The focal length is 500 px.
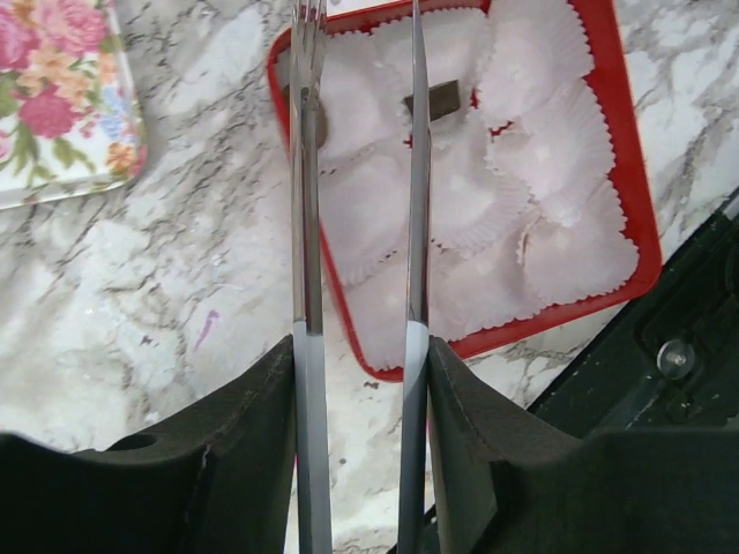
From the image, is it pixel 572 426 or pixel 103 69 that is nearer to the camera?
pixel 103 69

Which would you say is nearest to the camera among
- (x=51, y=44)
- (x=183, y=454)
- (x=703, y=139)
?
(x=183, y=454)

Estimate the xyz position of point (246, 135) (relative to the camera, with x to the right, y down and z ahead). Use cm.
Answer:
(-7.0, -8.1, 29.0)

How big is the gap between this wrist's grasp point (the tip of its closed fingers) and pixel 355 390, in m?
0.177

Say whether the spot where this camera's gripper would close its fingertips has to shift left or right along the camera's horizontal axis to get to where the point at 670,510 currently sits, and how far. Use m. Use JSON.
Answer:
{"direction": "right", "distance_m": 0.020}

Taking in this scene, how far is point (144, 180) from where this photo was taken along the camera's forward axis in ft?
0.930

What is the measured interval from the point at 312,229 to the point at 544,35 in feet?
0.801

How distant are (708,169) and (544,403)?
0.202 metres

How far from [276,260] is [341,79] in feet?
0.365

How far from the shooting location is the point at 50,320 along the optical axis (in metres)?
0.283

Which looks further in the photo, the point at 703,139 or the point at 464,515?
the point at 703,139

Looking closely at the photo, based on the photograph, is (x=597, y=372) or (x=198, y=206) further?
(x=597, y=372)

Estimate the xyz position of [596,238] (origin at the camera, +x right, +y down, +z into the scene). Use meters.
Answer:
(0.144, -0.025, 0.312)

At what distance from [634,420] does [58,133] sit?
1.342 feet

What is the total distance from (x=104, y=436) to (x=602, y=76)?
0.355m

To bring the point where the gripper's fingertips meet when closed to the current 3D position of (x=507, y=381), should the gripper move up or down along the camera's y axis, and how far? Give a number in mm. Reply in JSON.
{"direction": "down", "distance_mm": 50}

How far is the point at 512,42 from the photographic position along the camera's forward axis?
30.1cm

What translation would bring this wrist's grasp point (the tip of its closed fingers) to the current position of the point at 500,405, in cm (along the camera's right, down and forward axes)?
(2.6, 0.3, -5.8)

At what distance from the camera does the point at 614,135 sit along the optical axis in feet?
0.935

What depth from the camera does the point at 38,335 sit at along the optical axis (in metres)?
0.283

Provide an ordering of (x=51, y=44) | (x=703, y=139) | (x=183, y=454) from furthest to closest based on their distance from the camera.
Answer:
(x=703, y=139), (x=51, y=44), (x=183, y=454)

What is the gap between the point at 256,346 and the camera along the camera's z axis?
0.304 m

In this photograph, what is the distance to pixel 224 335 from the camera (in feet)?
0.985

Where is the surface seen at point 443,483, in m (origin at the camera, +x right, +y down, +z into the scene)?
(0.014, 0.038, 0.090)

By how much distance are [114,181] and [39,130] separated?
1.88 inches

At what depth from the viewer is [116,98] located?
10.76 inches

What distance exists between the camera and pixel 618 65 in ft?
0.875
